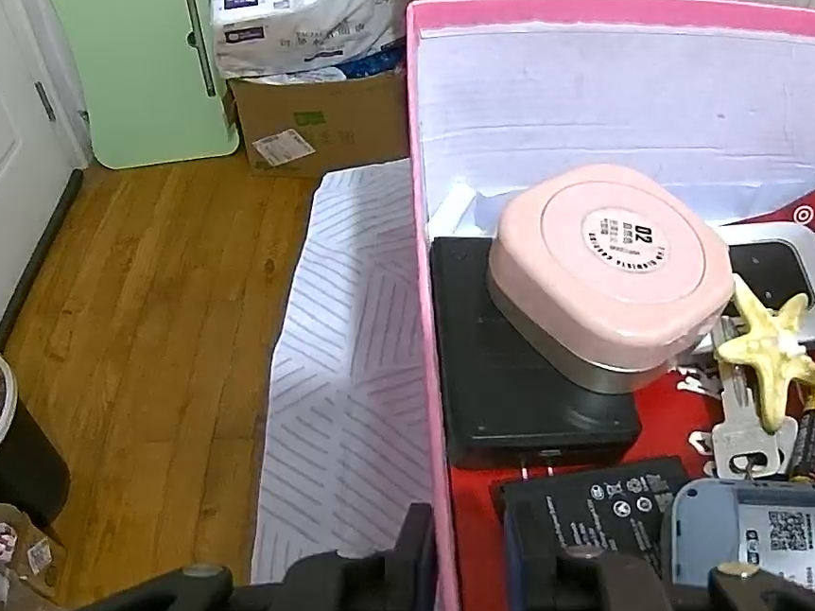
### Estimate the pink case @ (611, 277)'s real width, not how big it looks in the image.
The span of the pink case @ (611, 277) from edge to edge is 7 cm.

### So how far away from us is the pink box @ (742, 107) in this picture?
In camera coordinates, the pink box @ (742, 107) has a depth of 26 cm.

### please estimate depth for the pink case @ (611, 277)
The camera is separated from the pink case @ (611, 277) by 22 cm.

